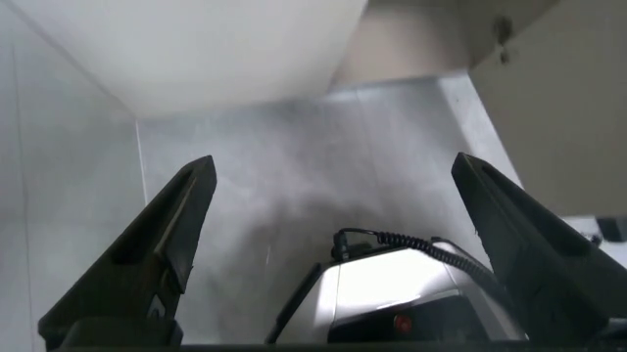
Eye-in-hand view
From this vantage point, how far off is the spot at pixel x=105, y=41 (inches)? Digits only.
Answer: 15.2
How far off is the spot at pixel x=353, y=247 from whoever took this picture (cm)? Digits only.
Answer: 56.8
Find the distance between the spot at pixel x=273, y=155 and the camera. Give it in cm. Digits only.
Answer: 77.4
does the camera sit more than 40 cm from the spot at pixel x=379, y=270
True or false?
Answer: True.
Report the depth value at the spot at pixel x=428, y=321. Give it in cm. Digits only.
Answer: 53.5
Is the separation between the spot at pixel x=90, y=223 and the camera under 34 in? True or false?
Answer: True.
